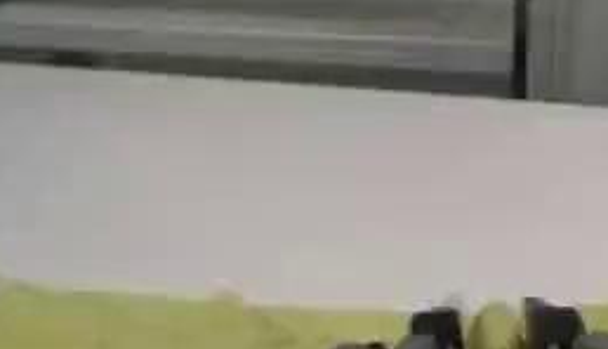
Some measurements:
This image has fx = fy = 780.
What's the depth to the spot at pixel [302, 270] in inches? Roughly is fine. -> 14
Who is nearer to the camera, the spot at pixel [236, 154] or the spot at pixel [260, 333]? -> spot at pixel [260, 333]
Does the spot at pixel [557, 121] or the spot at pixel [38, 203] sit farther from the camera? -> spot at pixel [557, 121]
